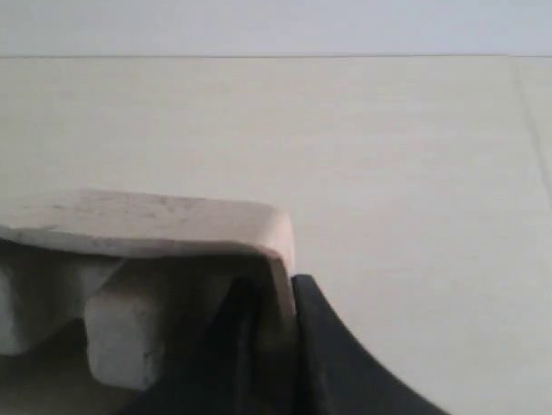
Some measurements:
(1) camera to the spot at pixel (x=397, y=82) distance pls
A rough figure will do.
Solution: 57 centimeters
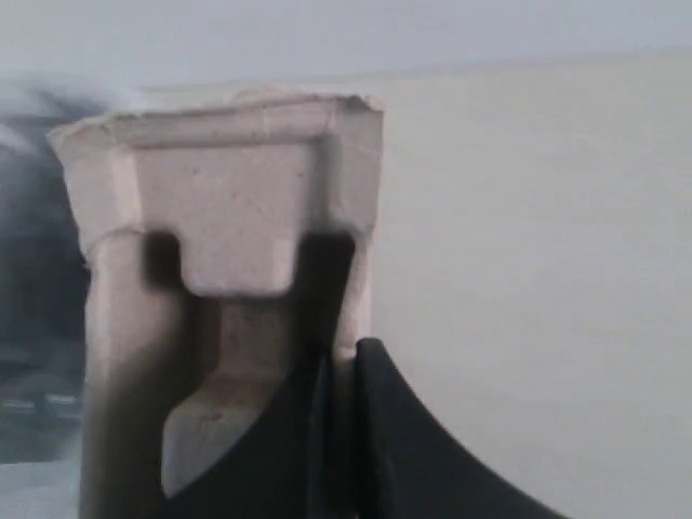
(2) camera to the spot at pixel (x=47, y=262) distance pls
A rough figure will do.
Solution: 40 centimeters
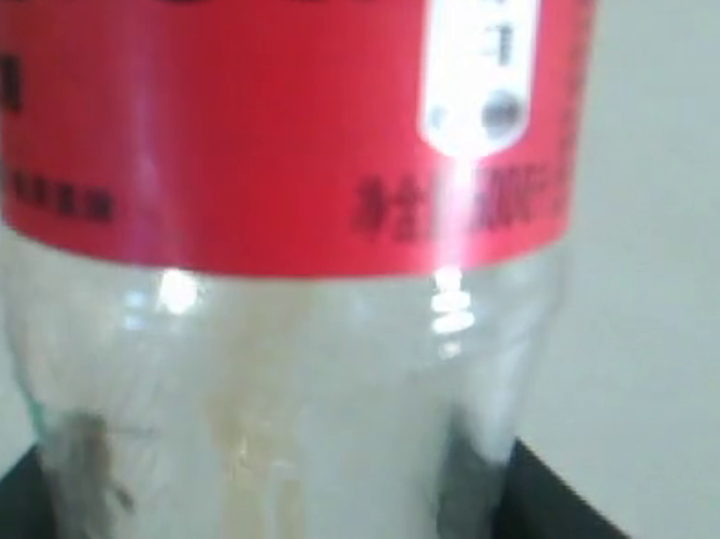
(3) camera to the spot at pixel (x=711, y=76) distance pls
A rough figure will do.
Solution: 28 centimeters
